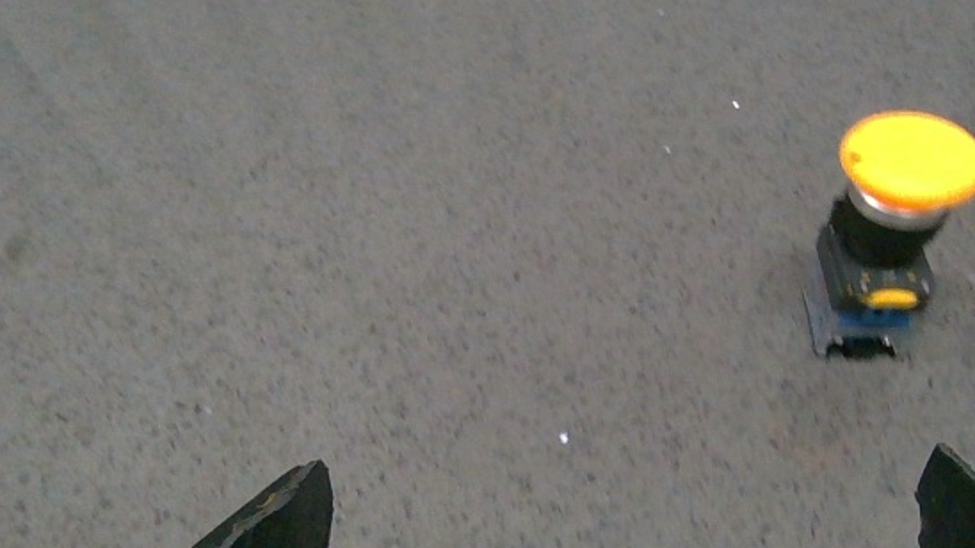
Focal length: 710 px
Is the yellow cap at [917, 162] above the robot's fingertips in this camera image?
yes
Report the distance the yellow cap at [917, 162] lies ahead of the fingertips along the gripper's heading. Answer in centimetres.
11.9
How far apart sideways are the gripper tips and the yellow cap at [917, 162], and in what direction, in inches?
right: 3.8
